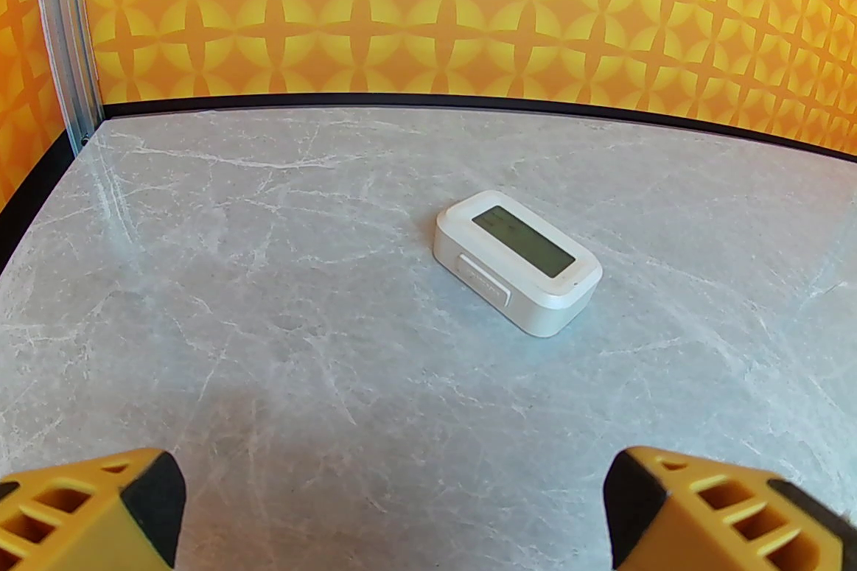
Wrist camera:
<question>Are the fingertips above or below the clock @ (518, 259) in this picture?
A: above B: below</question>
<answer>B</answer>
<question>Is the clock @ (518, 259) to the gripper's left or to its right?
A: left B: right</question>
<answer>B</answer>
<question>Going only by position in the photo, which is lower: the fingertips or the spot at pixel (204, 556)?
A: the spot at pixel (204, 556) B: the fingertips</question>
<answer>A</answer>
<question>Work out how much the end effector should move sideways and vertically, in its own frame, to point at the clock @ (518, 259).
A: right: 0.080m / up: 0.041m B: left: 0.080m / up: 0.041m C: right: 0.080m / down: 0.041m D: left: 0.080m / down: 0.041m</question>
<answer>C</answer>
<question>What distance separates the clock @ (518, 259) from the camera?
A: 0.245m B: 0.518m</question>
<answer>A</answer>
